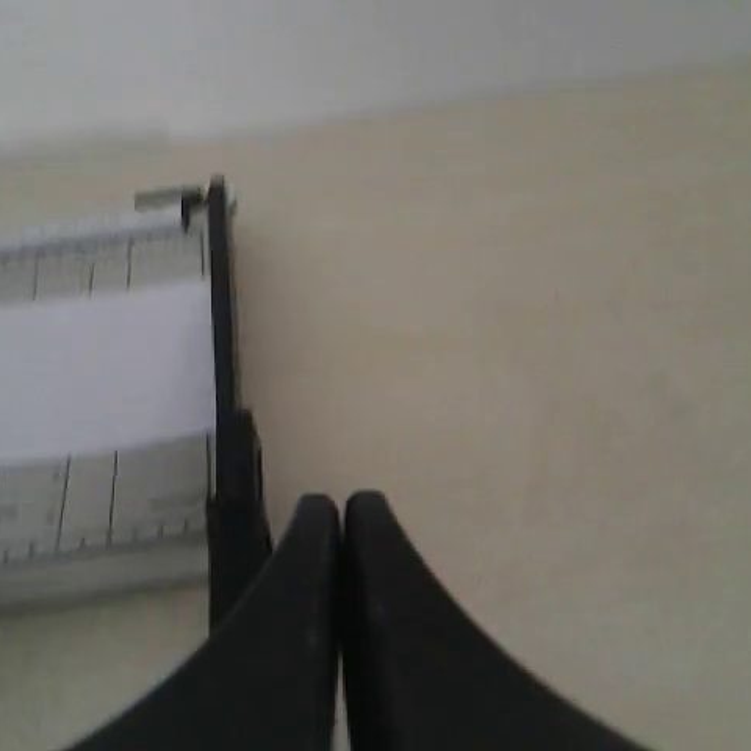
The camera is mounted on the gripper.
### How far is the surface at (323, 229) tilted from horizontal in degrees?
0

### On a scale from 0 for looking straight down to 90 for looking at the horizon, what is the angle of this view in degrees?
42

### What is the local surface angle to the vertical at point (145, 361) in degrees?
89

